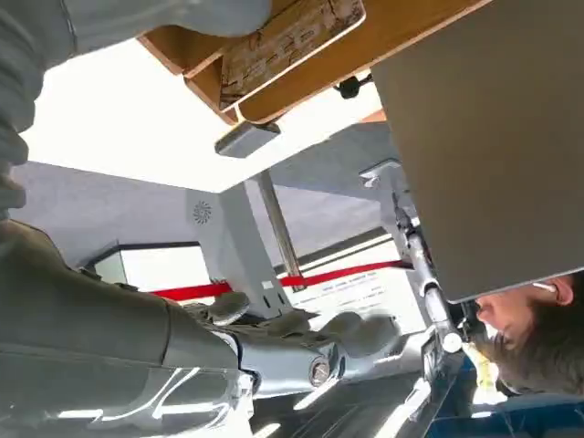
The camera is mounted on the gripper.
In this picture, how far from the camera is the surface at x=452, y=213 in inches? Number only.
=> 10.3
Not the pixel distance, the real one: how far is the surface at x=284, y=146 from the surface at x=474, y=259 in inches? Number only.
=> 14.7
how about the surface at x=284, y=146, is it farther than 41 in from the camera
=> no
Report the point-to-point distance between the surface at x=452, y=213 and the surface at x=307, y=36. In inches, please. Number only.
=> 7.1
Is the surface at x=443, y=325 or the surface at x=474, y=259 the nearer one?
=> surface at x=474, y=259
